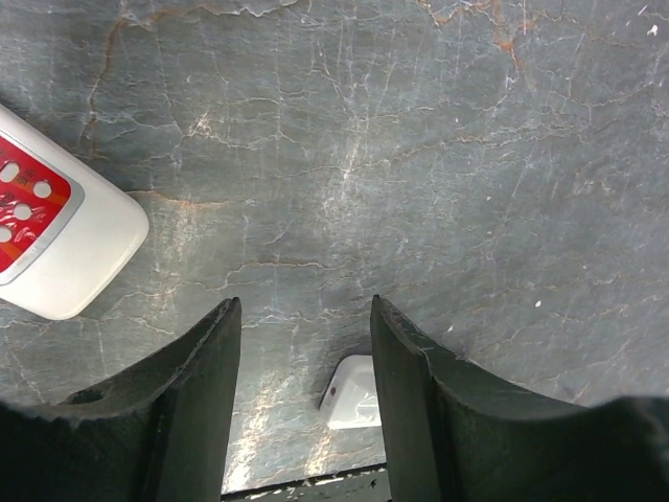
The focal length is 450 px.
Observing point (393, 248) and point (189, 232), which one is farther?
point (393, 248)

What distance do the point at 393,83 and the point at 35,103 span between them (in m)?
0.15

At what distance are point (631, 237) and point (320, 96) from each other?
349mm

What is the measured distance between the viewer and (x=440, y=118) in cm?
23.6

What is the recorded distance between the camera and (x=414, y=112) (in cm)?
22.6

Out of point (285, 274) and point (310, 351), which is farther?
point (310, 351)

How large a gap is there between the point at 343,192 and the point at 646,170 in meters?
0.29

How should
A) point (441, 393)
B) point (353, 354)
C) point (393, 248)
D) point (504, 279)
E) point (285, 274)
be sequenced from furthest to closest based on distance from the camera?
point (504, 279)
point (353, 354)
point (393, 248)
point (285, 274)
point (441, 393)

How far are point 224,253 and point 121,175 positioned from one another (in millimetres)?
56

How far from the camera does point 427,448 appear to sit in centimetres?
7.8

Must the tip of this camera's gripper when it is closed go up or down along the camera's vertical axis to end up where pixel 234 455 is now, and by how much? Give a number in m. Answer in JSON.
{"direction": "down", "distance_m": 0.102}

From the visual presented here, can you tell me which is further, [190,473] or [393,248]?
[393,248]

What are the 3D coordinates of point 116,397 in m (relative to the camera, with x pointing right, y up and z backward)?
(-0.036, -0.024, -0.072)

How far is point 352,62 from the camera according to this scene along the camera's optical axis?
0.646ft

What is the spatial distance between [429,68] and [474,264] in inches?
5.39

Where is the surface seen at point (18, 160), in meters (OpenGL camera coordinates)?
(-0.098, 0.028, -0.133)

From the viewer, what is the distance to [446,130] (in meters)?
0.24

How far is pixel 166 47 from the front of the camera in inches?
6.15

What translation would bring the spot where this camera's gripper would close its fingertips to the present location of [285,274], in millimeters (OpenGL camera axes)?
(-15, 8, -78)

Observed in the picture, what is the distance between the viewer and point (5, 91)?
5.39 inches

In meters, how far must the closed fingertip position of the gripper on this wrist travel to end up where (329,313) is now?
0.11

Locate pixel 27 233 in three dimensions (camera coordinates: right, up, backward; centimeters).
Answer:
(-10.1, 0.6, -14.3)

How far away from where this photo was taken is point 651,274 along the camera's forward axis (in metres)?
0.47

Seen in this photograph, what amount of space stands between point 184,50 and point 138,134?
0.04 metres

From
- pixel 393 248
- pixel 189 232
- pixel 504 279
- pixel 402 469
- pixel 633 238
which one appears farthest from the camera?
pixel 633 238

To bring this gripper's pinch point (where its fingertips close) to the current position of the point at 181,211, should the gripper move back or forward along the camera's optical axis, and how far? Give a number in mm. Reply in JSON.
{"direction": "forward", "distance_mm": 36}

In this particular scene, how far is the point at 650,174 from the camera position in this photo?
37.8cm
